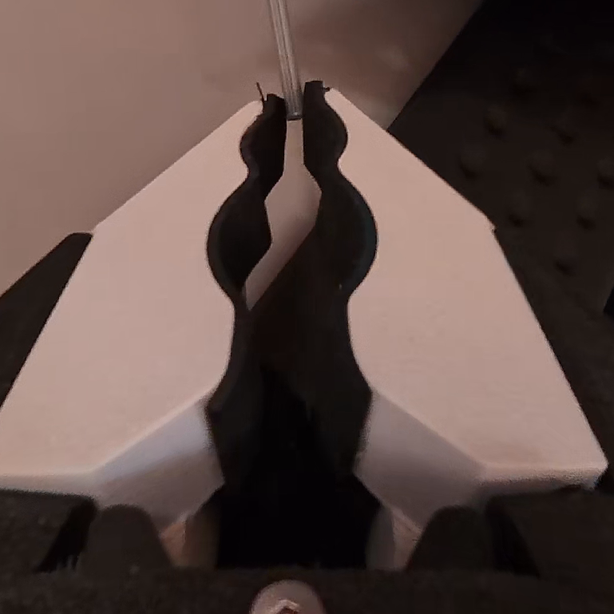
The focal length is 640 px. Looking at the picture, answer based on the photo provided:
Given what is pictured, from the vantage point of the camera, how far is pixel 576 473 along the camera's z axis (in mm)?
70

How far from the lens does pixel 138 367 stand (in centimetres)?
7.8

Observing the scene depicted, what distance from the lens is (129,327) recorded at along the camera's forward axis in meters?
0.083

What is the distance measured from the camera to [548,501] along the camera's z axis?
6.8cm
